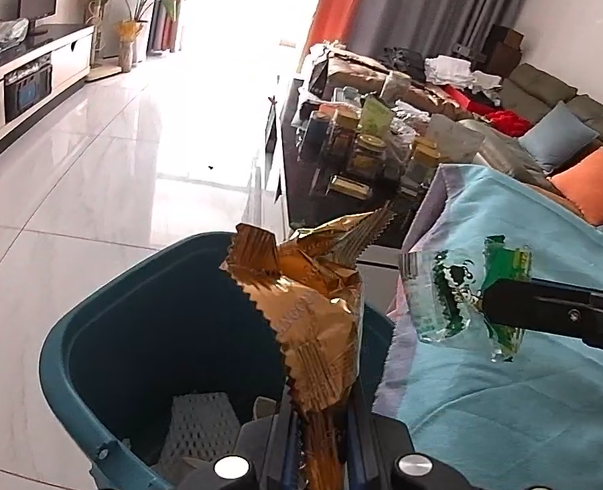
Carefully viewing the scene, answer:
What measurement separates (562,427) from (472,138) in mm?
1098

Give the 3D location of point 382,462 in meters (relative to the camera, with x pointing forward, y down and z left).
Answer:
(0.077, 0.045, -0.017)

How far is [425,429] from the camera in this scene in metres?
0.18

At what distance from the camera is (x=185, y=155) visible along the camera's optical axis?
1.85 meters

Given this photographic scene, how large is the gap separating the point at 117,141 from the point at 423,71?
2.18m

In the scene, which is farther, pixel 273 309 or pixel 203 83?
pixel 203 83

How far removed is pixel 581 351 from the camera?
231mm

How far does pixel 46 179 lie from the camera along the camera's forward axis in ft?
4.71

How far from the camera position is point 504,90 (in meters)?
2.70

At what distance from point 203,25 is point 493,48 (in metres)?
2.61

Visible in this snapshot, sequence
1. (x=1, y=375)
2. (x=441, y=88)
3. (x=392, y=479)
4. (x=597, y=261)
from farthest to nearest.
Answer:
(x=441, y=88), (x=1, y=375), (x=597, y=261), (x=392, y=479)

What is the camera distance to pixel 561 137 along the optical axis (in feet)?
6.43

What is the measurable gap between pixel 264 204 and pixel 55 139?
3.614 ft

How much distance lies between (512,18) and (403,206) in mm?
3426

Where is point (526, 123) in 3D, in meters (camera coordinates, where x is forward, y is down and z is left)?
(2.317, -0.823, -1.436)

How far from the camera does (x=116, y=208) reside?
1.42 meters

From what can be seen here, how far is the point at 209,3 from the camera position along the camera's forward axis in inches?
127.75

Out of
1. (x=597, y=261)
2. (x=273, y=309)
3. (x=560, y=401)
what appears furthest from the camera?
(x=597, y=261)

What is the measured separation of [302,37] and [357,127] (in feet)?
8.98

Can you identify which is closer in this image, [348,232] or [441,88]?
[348,232]

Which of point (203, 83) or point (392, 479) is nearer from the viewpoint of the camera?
point (392, 479)

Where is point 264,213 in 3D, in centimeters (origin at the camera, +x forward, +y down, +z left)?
(163.6, -12.6, 14.4)

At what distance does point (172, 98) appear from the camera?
94.95 inches
